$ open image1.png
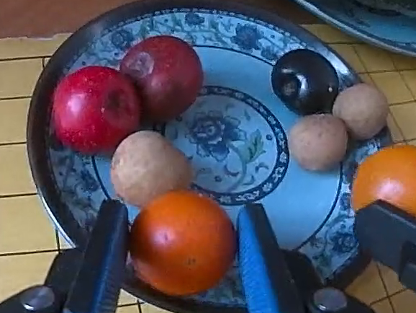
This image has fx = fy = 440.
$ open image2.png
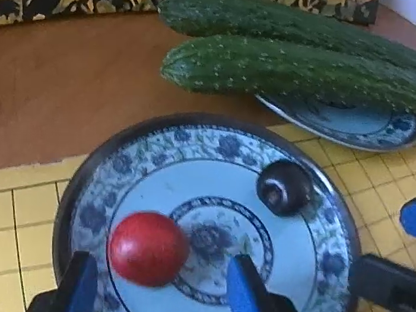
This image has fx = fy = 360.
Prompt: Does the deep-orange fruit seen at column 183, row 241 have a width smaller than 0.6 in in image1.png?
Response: No.

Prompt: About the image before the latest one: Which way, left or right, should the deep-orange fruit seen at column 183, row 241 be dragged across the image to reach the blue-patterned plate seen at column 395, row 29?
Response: Right.

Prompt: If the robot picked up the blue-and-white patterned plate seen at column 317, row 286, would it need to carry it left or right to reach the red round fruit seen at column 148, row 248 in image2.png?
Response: Left.

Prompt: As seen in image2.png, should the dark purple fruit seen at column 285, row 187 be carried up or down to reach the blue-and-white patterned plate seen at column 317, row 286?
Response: Down.

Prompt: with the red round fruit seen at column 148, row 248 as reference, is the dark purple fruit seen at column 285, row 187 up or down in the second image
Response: Up.

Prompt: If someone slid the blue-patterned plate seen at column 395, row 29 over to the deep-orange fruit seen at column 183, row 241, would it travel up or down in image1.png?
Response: Down.

